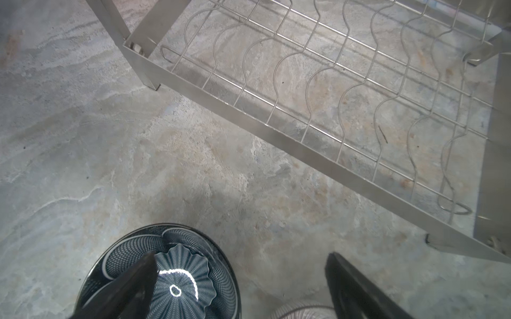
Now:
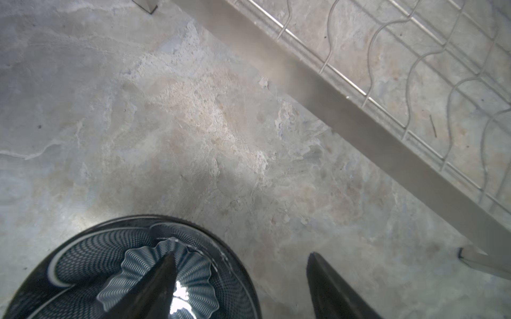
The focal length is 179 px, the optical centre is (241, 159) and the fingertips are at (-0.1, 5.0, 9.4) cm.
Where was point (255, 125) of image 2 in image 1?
[236, 155]
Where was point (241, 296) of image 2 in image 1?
[228, 283]
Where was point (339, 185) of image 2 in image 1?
[308, 193]
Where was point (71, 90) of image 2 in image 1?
[107, 150]
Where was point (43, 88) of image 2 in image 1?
[89, 152]
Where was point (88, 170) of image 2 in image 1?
[119, 203]
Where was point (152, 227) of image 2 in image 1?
[164, 234]
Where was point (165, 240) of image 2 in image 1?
[174, 247]
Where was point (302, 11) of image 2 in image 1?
[263, 67]
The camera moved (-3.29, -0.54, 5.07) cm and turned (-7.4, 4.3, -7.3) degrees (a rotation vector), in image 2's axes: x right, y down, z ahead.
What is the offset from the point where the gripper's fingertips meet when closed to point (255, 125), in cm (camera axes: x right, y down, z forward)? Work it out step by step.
In image 1: (236, 155)
Lens distortion: small
Corrected for the turn = (236, 155) rotated by (7.4, -4.3, 7.3) degrees = (224, 130)
Shift in x = 224 − 255 = -31 px
Pixels from centre = 224 − 241 = -17 px
Depth = (focal length × move right − pixels from centre × move ahead) ÷ shift = (179 × (-3.29) − (-17) × 5.07) ÷ (-31) = (-588.91 − (-86.19)) ÷ (-31) = -502.72 ÷ (-31) = 16.2 cm
Right of the camera ≈ 1.3 cm
Down from the camera ≈ -2.9 cm
Offset = (right, down, depth) − fingertips = (1.3, -2.9, 16.2) − (-0.1, 5.0, 9.4) = (1.4, -7.9, 6.8) cm
Between the fingers? no
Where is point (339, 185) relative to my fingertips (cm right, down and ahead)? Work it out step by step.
In image 1: (308, 193)
Lens distortion: small
Corrected for the turn = (308, 193) rotated by (7.4, -4.3, 7.3) degrees = (289, 176)
Shift in x = 289 − 339 = -50 px
Pixels from centre = 289 − 241 = 48 px
Depth = (focal length × move right − pixels from centre × move ahead) ÷ shift = (179 × (-3.29) − 48 × 5.07) ÷ (-50) = (-588.91 − 243.36) ÷ (-50) = -832.27 ÷ (-50) = 16.6 cm
Right of the camera = (x − centre x) × depth ÷ focal length = (339 − 241) × 16.6 ÷ 179 = 9.1 cm
Down from the camera = (y − centre y) × depth ÷ focal length = (185 − 159) × 16.6 ÷ 179 = 2.4 cm
Offset = (right, down, depth) − fingertips = (9.1, 2.4, 16.6) − (-0.1, 5.0, 9.4) = (9.2, -2.6, 7.2) cm
Between the fingers? no
